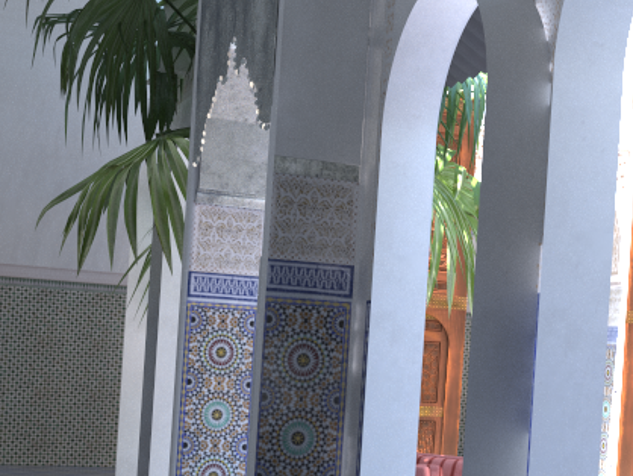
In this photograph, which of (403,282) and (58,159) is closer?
(403,282)

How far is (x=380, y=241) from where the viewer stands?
3.37m

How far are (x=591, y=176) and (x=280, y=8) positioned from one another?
5.41ft

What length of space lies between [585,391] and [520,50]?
778 millimetres

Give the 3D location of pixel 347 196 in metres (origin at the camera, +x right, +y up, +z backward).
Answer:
(0.10, 0.12, -3.99)

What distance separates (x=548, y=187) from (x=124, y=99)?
3.85 m

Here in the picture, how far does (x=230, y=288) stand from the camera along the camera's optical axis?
498 centimetres

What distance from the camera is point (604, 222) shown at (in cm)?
249

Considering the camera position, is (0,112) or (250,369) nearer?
(250,369)

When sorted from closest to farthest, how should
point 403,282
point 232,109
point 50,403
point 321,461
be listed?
point 403,282 < point 321,461 < point 232,109 < point 50,403

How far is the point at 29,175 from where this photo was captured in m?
9.80

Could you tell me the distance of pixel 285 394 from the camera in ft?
12.8

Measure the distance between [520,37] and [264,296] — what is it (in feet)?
4.25

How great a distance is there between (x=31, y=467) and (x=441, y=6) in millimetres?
7007

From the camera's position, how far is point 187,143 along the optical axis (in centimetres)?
584

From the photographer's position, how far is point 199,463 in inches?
193

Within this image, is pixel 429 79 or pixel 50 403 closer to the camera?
pixel 429 79

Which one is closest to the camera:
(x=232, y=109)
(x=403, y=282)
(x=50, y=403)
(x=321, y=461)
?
(x=403, y=282)

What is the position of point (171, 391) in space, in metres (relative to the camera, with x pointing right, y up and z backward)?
(-0.65, -0.71, -6.16)

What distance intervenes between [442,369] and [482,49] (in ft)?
10.1

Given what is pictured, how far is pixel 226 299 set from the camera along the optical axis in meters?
4.97

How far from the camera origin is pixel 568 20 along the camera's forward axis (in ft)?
8.11

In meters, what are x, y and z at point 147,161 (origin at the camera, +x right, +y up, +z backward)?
(-0.71, 0.32, -5.84)
